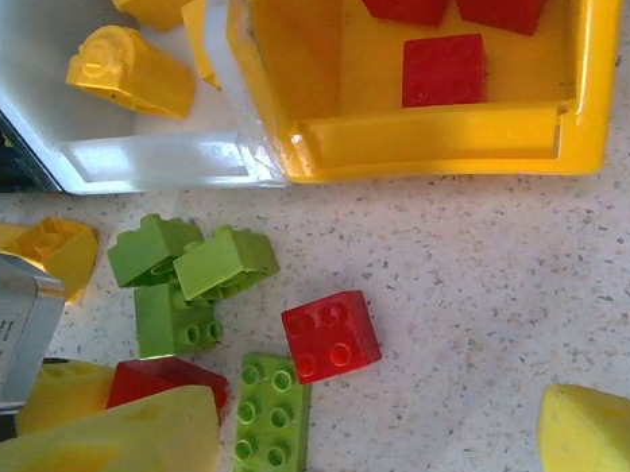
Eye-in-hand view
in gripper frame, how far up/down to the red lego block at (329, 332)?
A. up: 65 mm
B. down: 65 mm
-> B. down: 65 mm
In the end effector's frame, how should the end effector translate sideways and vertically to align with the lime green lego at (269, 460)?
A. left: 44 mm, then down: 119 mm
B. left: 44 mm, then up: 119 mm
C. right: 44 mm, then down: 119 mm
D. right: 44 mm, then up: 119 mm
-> A. left: 44 mm, then down: 119 mm
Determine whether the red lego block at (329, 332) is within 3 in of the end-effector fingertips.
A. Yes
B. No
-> B. No
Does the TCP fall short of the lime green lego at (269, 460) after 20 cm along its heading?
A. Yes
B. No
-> B. No
